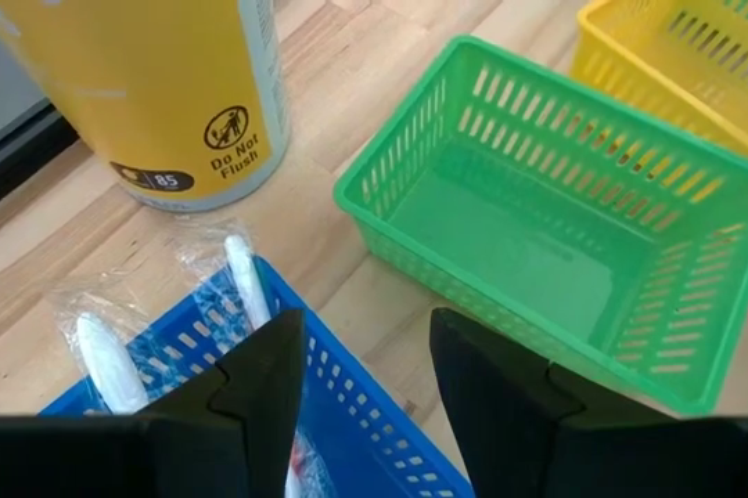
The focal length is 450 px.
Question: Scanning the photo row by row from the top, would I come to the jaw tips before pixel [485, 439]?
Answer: yes

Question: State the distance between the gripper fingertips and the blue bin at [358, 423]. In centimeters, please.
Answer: roughly 8.5 centimeters

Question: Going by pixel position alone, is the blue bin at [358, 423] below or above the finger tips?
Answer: below

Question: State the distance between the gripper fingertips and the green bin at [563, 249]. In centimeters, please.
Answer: roughly 16.3 centimeters

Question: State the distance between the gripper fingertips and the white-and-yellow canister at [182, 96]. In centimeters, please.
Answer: roughly 11.7 centimeters

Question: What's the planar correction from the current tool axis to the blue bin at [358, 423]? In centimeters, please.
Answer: right 0.1 centimeters / down 7.0 centimeters

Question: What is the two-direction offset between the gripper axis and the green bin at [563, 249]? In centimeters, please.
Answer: right 10.9 centimeters / down 2.1 centimeters

